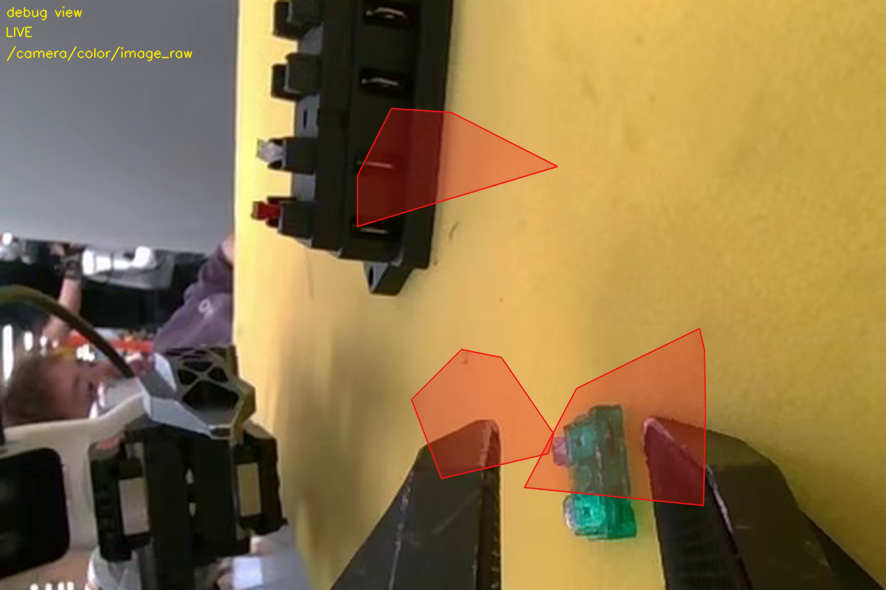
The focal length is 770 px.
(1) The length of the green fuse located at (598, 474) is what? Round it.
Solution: 2 cm.
